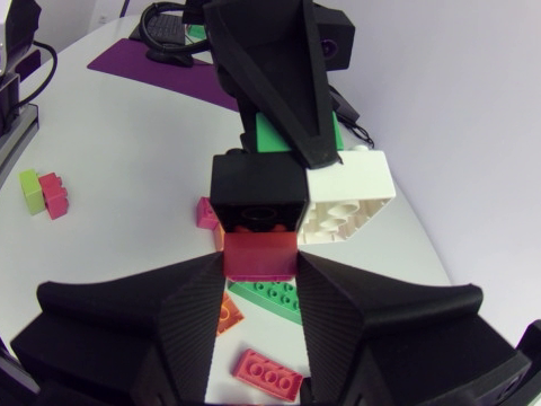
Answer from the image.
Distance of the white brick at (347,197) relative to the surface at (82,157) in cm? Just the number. 30.5
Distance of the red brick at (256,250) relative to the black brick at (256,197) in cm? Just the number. 3.3
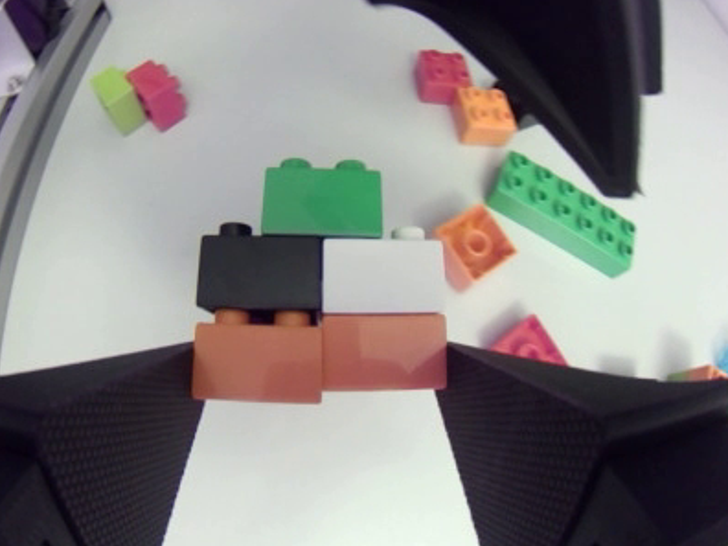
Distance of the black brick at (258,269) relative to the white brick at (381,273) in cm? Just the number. 3.4
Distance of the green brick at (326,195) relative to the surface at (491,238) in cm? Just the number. 11.3
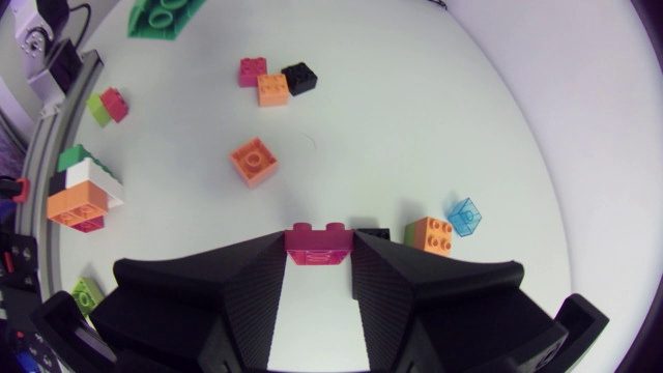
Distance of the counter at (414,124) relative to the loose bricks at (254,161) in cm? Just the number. 20.7
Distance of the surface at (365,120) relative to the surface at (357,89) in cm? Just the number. 5.0
